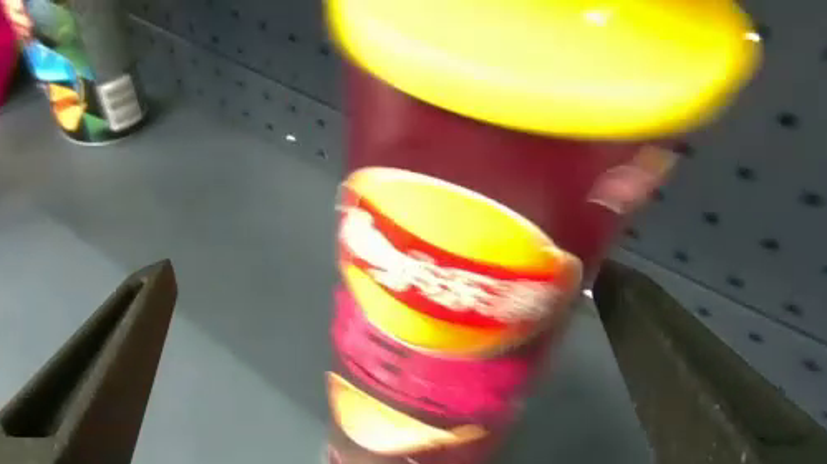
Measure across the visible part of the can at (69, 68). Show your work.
Actual size ≈ 6.4 cm
Edges: (34, 77), (130, 53)
Size in pixels = √((130 - 34)² + (77 - 53)²) = 99 px
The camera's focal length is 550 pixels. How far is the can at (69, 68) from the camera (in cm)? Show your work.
Distance from the camera = focal length · actual size / size in pixels = 550 · 6.4 / 99 = 35.6 cm
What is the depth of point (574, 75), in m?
0.074
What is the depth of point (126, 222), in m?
0.349
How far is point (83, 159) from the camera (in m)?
0.388
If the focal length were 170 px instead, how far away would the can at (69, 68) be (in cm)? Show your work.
Distance from the camera = focal length · actual size / size in pixels = 170 · 6.4 / 99 = 11.0 cm
